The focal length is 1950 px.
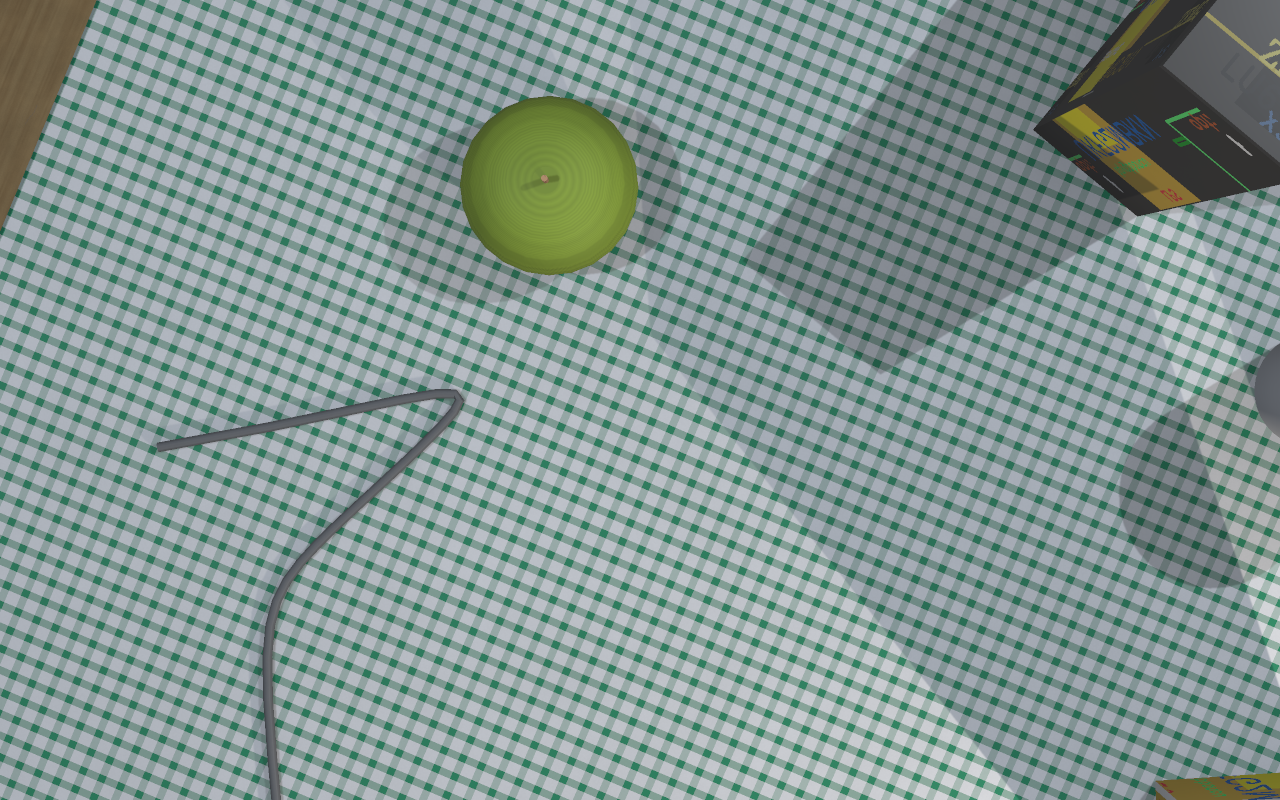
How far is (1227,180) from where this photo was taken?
688mm

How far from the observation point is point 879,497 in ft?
2.76

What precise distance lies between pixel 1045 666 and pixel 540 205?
0.30 m

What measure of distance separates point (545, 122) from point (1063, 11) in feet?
0.76

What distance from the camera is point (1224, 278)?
0.84m

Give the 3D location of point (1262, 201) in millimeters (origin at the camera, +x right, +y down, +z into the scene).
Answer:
(266, -85, 835)

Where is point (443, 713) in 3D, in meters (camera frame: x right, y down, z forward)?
(-0.085, 0.135, 0.844)

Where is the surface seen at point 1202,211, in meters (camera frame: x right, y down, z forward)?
(0.241, -0.081, 0.836)

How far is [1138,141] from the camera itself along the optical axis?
2.388 ft

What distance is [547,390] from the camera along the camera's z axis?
0.84 meters

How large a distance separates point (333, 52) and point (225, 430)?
0.17m

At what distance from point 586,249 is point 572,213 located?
0.02 m

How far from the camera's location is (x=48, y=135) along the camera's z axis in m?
0.83

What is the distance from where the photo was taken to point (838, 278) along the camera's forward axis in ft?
2.75

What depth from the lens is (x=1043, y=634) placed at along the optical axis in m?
0.84

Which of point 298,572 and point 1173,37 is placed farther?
point 298,572

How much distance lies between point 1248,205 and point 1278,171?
0.21m

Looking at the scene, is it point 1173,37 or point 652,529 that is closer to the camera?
point 1173,37

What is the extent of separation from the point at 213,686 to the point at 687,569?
211 millimetres

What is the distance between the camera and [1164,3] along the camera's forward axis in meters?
0.74
